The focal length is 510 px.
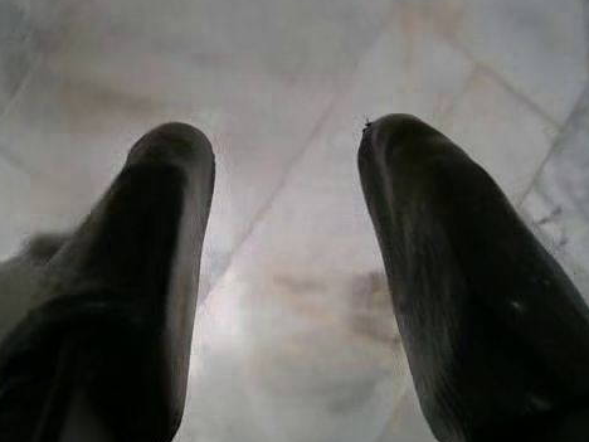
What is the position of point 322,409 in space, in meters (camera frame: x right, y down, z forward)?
(0.039, 0.263, 0.727)

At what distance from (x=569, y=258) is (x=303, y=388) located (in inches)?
18.43

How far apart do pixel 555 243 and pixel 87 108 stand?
0.72m

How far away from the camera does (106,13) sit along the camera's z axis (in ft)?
1.98

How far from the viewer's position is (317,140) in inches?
27.00

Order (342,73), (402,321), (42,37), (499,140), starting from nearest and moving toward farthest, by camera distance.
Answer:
(402,321) < (42,37) < (342,73) < (499,140)

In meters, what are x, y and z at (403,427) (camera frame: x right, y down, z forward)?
(0.158, 0.299, 0.762)

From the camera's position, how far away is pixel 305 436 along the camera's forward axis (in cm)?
72.4

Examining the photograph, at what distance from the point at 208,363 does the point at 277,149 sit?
299mm

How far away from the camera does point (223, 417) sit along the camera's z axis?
69.1 cm

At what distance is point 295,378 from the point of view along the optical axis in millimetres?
713

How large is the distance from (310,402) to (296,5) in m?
0.54

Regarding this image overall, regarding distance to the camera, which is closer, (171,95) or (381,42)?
(171,95)

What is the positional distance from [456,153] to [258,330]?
0.64m

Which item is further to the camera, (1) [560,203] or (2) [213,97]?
(1) [560,203]

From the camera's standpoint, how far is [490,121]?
749 millimetres

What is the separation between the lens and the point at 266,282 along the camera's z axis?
27.19 inches

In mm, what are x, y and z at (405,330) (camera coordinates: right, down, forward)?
(19, 19, 91)

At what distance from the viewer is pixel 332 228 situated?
70.5 cm

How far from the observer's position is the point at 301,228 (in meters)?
0.69

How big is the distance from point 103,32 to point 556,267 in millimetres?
642

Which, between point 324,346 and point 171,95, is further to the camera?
point 324,346

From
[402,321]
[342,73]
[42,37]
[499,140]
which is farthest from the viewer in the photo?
[499,140]
